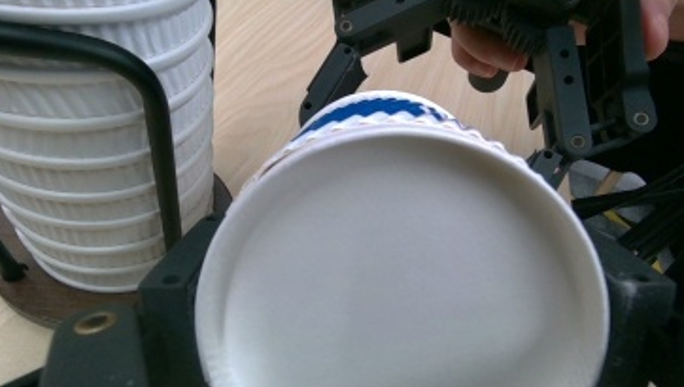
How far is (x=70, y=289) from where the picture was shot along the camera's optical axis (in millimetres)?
168

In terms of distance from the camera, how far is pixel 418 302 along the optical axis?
66 mm

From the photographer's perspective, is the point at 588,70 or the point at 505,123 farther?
the point at 505,123

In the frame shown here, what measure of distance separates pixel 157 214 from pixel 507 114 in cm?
35.3

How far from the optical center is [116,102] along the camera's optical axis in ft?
0.35

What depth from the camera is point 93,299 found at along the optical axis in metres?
0.17

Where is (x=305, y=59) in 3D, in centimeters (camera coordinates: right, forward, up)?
(-3.3, 36.8, 12.0)

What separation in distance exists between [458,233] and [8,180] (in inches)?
5.28

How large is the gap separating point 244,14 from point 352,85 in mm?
278

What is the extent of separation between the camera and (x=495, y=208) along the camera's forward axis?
62 mm

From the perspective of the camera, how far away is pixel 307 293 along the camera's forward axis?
0.07m

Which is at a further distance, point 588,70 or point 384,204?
point 588,70

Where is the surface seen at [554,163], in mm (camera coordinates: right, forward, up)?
(74, 141, 10)

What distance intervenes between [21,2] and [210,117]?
0.239ft

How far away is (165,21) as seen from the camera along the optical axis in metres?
0.11

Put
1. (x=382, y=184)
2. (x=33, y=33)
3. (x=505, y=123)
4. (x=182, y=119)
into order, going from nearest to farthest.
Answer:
1. (x=382, y=184)
2. (x=33, y=33)
3. (x=182, y=119)
4. (x=505, y=123)

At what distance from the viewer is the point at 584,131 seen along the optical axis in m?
0.14

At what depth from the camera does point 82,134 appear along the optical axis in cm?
11.1

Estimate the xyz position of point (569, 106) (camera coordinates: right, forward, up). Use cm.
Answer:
(7.9, 14.2, 3.0)

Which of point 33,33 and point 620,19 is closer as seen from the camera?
point 33,33

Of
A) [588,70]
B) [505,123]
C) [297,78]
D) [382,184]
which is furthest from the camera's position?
[505,123]

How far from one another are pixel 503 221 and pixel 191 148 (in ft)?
0.38

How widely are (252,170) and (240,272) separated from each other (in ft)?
0.63
